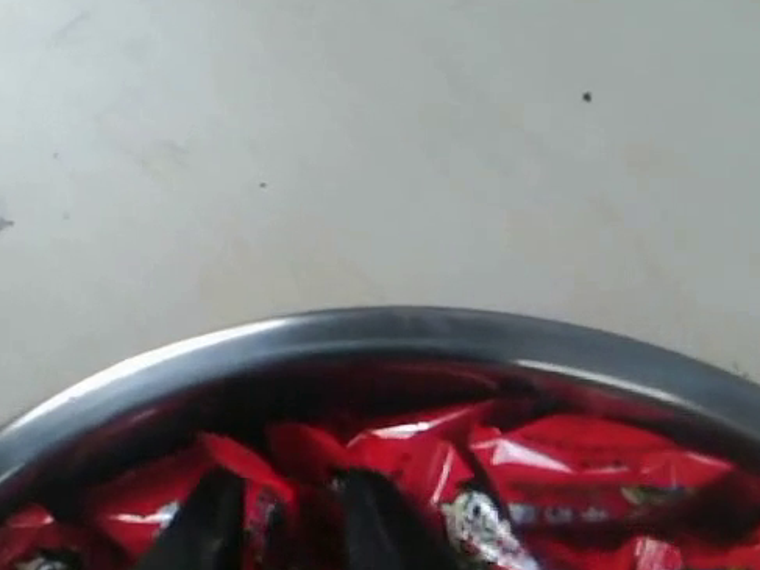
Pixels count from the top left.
* **forward distance from fingertips along the gripper's pointing direction to the bowl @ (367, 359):** 0.8 cm
* **the bowl offset from gripper (L/R):** 1.2 cm right
* **wrist-cam vertical offset from the gripper's centerline to the bowl:** 2.4 cm up
